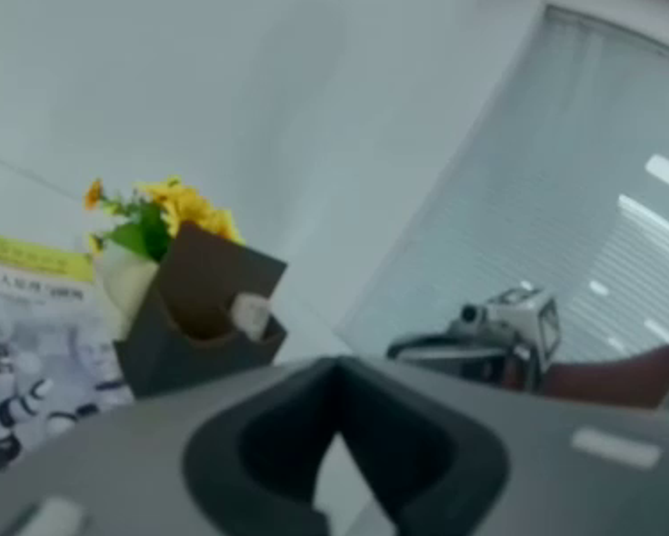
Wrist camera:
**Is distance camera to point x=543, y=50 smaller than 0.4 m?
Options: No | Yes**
No

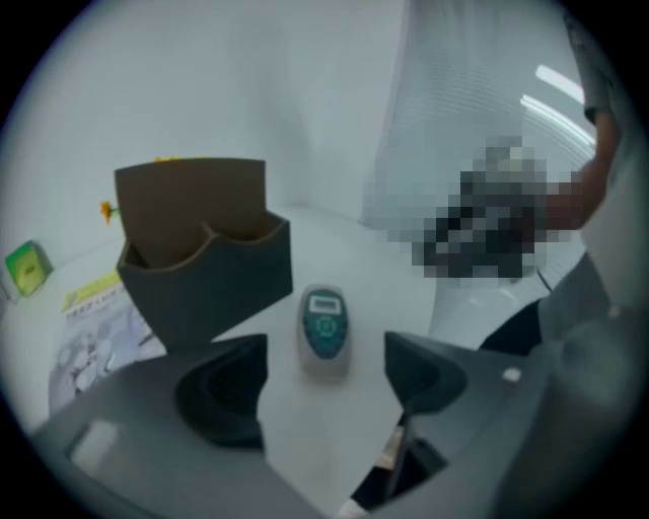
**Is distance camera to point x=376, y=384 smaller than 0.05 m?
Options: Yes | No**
No

